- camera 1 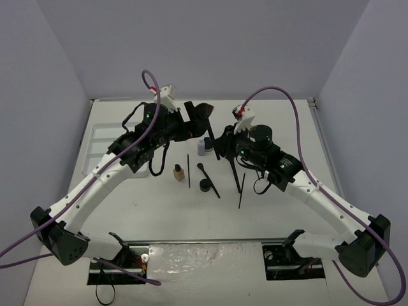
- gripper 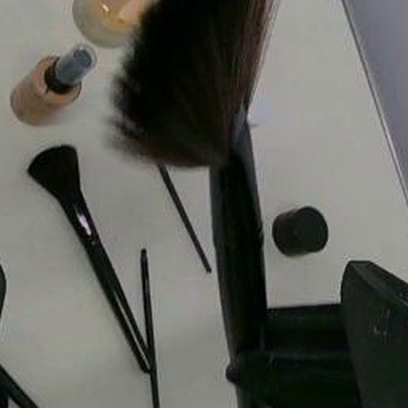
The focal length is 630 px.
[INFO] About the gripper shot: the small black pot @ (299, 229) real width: 5.3 cm
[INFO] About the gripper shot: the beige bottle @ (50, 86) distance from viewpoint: 43.5 cm
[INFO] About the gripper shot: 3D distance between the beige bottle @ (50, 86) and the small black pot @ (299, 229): 26.7 cm
